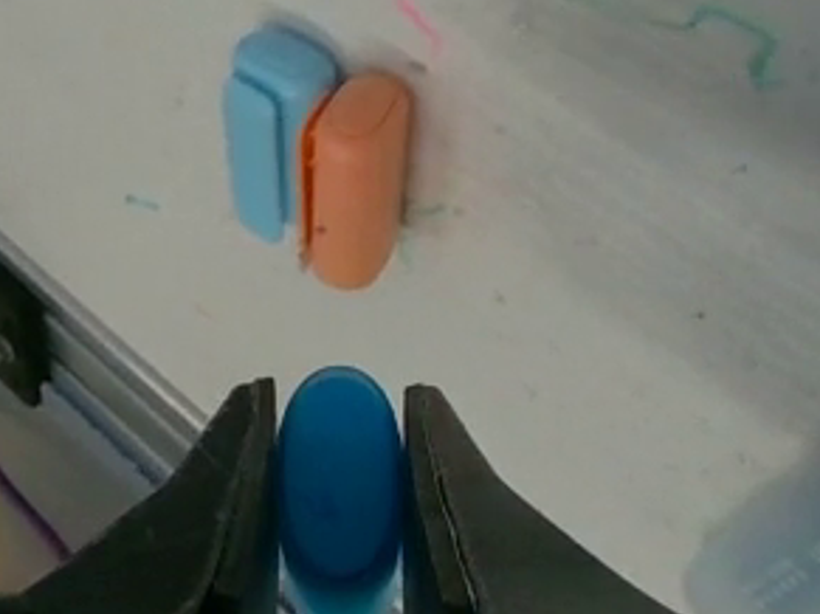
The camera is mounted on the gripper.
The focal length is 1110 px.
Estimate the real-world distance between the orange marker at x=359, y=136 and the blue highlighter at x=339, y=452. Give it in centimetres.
7.8
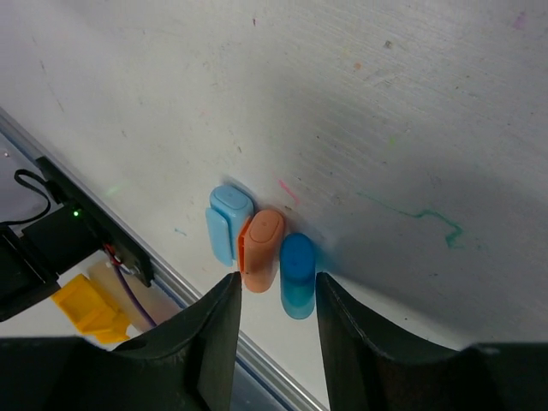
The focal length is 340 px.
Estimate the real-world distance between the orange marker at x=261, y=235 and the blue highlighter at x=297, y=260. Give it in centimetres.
1.9
